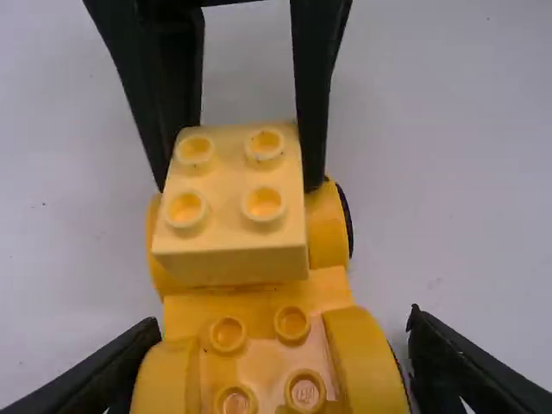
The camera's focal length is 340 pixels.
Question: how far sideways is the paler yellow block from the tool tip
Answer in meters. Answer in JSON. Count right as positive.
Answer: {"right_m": -0.011}

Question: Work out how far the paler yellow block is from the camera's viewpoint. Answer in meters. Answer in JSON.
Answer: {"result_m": 0.074}

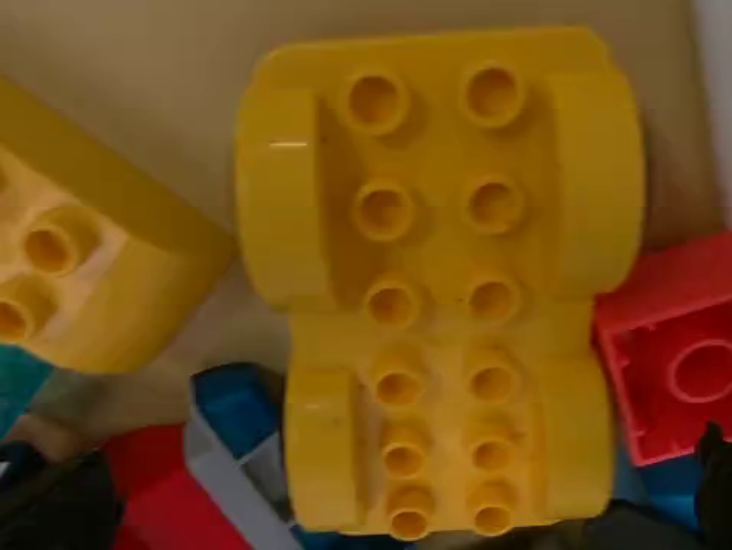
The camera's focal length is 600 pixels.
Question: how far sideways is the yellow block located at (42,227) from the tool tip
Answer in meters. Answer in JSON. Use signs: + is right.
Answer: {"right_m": -0.056}

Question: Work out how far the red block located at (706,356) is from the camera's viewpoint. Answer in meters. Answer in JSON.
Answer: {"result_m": 0.108}

